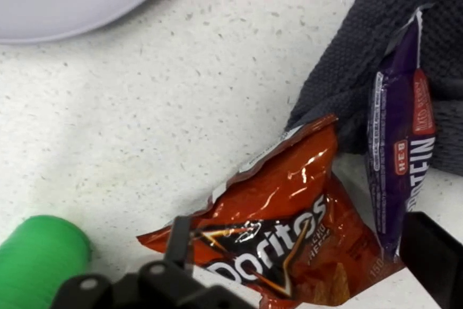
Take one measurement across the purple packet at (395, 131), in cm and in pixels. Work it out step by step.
Actual span ≈ 3.5 cm
Edge pixels: (367, 131), (435, 133)
Apparent span = sqrt((435 - 367)^2 + (133 - 131)^2) = 68 px
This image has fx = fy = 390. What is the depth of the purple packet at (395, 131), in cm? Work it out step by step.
Distance = focal length * actual span / apparent span = 390 * 3.5 / 68 = 20.1 cm
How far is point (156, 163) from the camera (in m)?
0.262
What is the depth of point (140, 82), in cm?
22.9
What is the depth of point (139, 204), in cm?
28.3
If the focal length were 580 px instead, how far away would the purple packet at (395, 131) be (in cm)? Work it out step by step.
Distance = focal length * actual span / apparent span = 580 * 3.5 / 68 = 29.9 cm
